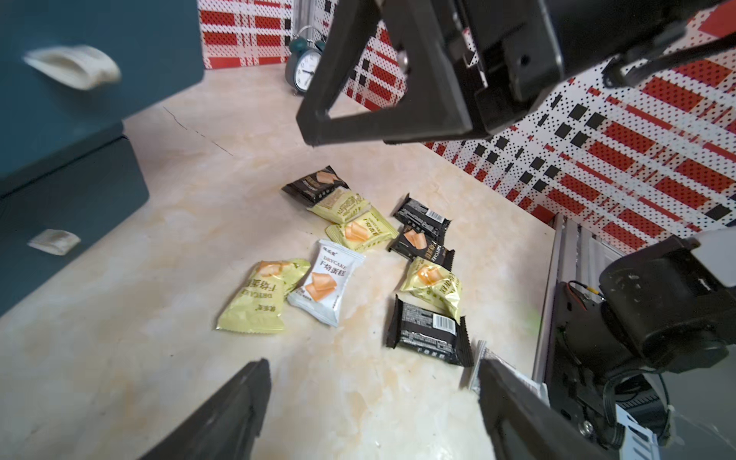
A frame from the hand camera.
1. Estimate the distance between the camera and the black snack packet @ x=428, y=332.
Around 26 centimetres
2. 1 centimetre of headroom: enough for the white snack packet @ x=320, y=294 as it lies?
No
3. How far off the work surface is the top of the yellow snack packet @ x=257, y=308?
Around 3 centimetres
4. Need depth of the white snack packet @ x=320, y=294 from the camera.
Around 25 centimetres
